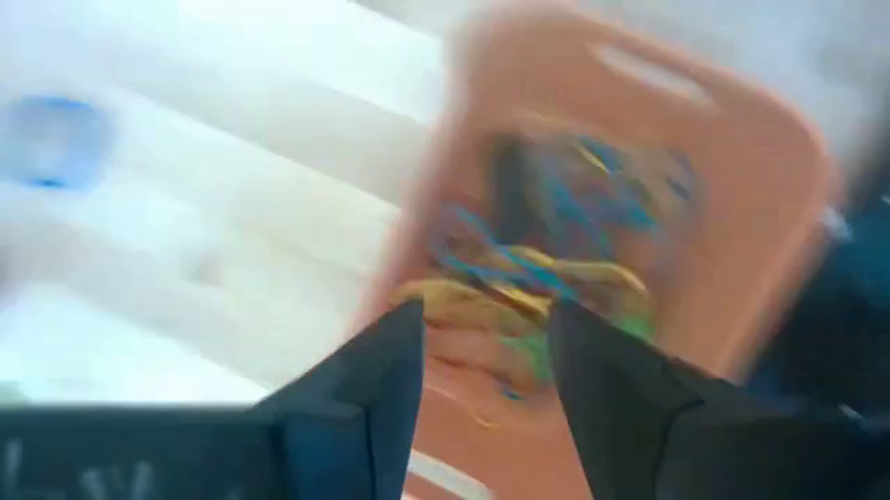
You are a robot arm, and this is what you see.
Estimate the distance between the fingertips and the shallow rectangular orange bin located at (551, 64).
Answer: 141 millimeters away.
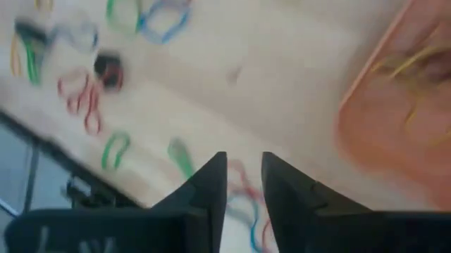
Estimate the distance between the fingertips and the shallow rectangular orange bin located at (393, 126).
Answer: 191 millimeters away.
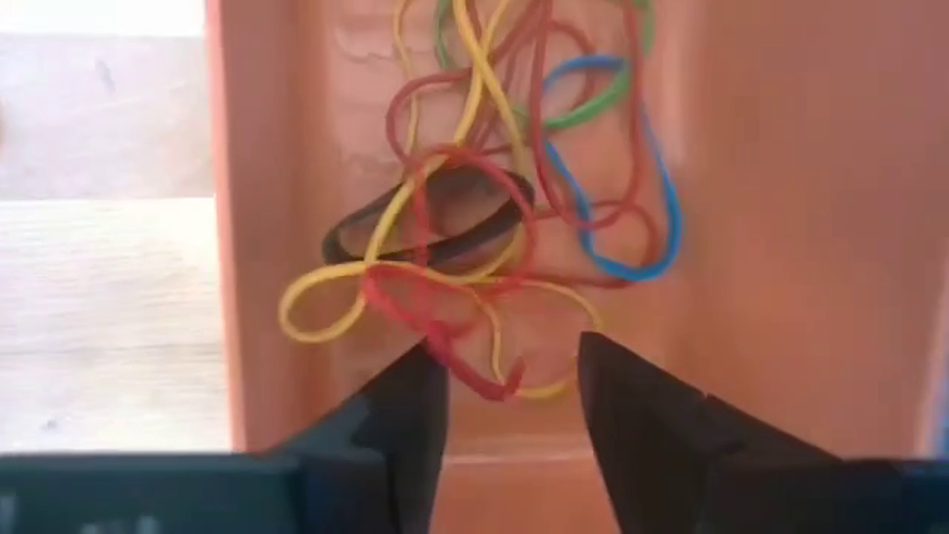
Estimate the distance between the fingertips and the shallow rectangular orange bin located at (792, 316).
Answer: 70 millimeters away.
